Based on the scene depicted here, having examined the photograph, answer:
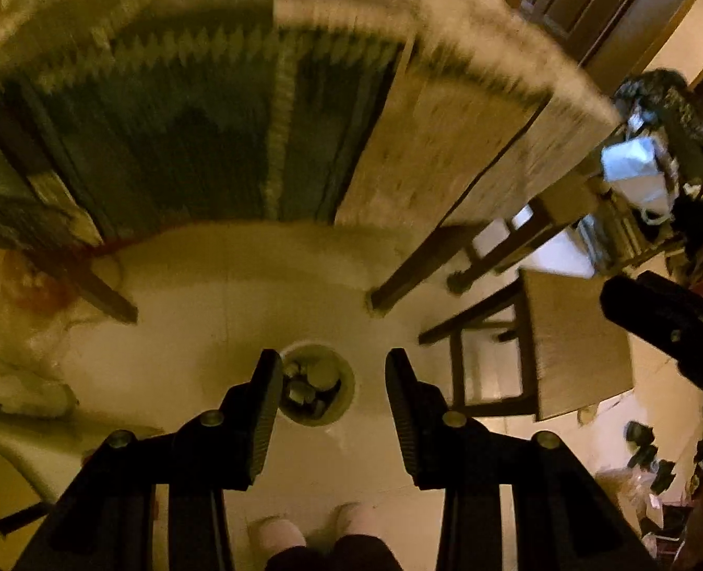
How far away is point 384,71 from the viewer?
0.167 metres

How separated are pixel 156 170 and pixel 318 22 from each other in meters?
0.165

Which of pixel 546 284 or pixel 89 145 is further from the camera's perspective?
pixel 546 284

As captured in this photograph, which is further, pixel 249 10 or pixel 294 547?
pixel 294 547

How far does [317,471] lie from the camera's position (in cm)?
66.6

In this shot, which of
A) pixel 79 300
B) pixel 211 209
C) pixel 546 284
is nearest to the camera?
pixel 211 209

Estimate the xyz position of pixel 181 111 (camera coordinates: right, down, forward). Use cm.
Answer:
(-10.9, -11.3, 16.4)

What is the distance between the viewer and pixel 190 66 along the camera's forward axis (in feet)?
0.442

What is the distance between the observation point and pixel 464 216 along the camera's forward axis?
0.369 meters

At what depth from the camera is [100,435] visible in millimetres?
526

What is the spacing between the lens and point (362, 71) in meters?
0.166

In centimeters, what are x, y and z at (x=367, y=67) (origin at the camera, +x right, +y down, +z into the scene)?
(1.1, -13.3, 16.3)

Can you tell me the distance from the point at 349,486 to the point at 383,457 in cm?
11.4

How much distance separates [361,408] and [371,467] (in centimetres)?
15.6

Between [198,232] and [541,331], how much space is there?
2.700ft

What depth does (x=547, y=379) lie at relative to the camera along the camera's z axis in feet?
1.353

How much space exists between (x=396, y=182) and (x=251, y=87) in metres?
0.163

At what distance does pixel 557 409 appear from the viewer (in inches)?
15.77

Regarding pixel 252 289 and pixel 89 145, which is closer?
pixel 89 145

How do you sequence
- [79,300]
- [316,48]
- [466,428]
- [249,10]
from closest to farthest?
[466,428], [249,10], [316,48], [79,300]

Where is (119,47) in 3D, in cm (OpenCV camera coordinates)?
(-12.7, -13.3, 10.4)

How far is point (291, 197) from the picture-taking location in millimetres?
281

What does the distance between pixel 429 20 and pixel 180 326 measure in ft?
2.507
